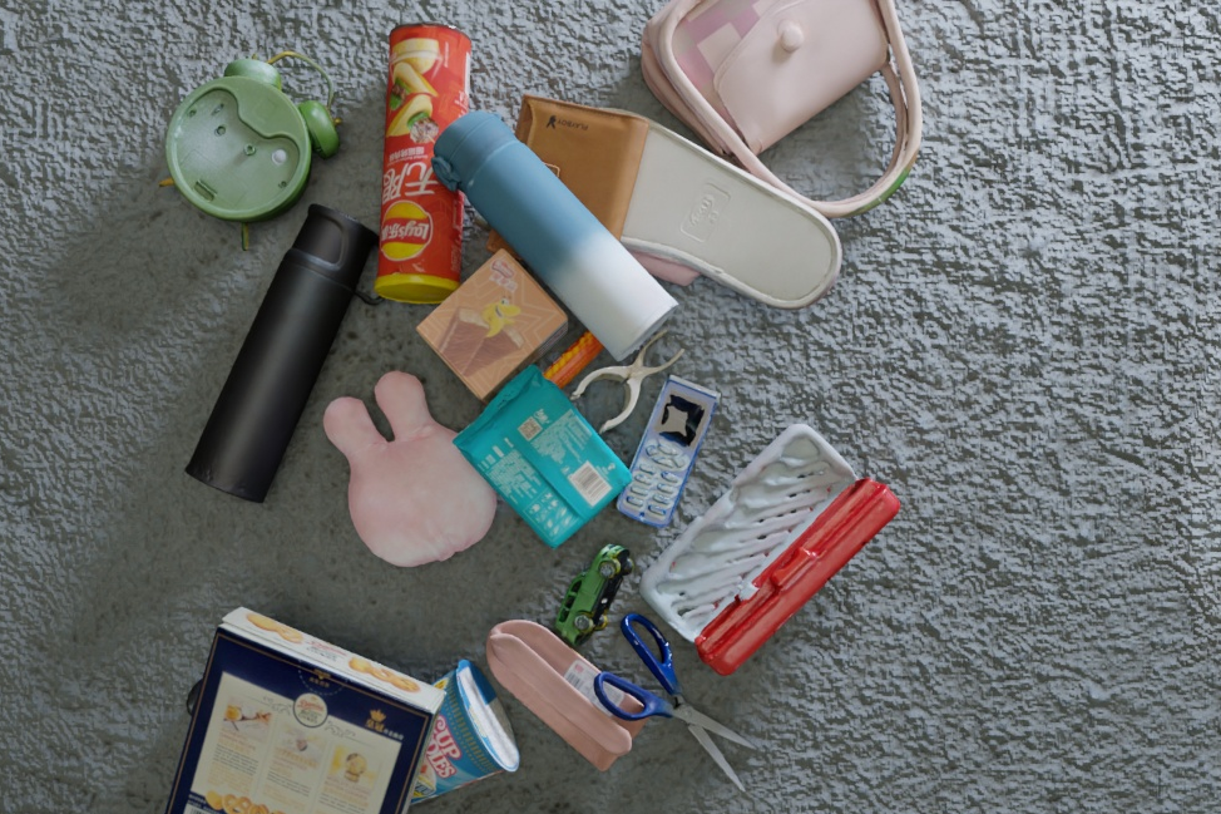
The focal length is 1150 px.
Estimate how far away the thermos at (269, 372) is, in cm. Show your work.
Edges: (348, 215), (221, 491)
True span parallel to the image plane ≈ 25.0 cm
Span in pixels = √((348 - 221)² + (491 - 215)²) = 304 px
Distance from the camera = focal length × true span / span in pixels = 1150 × 25.0 / 304 = 94.6 cm
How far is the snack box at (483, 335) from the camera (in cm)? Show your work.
Edges: (448, 367), (539, 284)
True span parallel to the image plane ≈ 10.0 cm
Span in pixels = √((539 - 448)² + (367 - 284)²) = 123 px
Distance from the camera = focal length × true span / span in pixels = 1150 × 10.0 / 123 = 93.5 cm
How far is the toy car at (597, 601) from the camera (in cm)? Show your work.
Edges: (617, 544), (569, 645)
True span parallel to the image plane ≈ 9.3 cm
Span in pixels = √((617 - 569)² + (645 - 544)²) = 112 px
Distance from the camera = focal length × true span / span in pixels = 1150 × 9.3 / 112 = 95.5 cm
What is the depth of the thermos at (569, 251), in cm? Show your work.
Edges: (448, 127), (651, 334)
True span parallel to the image plane ≈ 22.2 cm
Span in pixels = √((651 - 448)² + (334 - 127)²) = 290 px
Distance from the camera = focal length × true span / span in pixels = 1150 × 22.2 / 290 = 88.0 cm
